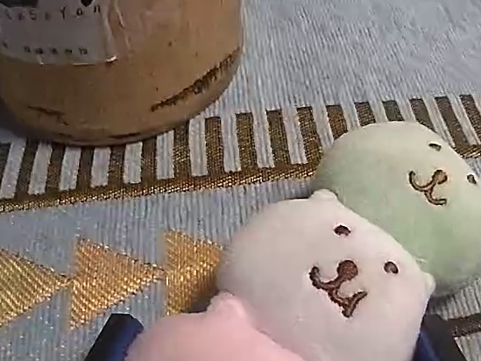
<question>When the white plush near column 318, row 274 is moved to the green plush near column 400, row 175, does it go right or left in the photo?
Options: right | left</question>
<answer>right</answer>
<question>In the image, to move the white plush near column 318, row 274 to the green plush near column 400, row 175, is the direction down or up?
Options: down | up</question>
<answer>up</answer>
